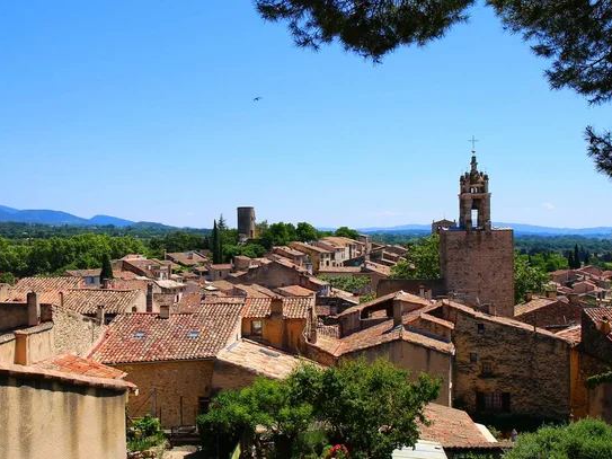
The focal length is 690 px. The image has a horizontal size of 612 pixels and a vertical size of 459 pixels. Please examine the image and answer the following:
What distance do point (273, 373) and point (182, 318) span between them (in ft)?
18.7

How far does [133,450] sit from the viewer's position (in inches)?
588

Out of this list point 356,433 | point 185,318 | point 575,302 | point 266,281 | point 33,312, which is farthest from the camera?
point 266,281

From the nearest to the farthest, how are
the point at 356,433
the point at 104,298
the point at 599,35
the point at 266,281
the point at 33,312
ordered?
the point at 599,35
the point at 356,433
the point at 33,312
the point at 104,298
the point at 266,281

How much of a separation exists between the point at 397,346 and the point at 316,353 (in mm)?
2786

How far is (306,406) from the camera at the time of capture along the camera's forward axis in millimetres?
15197

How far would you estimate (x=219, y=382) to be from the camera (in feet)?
62.8

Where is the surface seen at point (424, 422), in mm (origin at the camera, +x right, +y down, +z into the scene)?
(2985, 4861, 17248)

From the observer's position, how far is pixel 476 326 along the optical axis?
88.6 feet

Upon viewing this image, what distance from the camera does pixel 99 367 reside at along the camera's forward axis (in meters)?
16.9

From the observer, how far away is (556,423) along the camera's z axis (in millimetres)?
26383

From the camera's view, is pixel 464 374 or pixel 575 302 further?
pixel 575 302

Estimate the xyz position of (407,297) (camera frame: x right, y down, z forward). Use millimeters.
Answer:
(4748, 3166, 32016)

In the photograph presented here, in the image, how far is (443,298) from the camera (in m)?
33.6

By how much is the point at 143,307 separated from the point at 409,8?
78.6 feet

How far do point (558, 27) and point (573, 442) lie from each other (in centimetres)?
1161

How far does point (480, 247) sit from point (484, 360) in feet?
42.5

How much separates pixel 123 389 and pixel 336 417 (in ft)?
25.8

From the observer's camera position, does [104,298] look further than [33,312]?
Yes

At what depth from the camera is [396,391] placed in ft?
54.1

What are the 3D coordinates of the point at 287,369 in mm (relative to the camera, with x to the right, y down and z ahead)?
(-527, 4092, 20090)

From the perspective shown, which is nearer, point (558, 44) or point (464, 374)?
point (558, 44)

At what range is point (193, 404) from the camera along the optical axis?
2031 centimetres
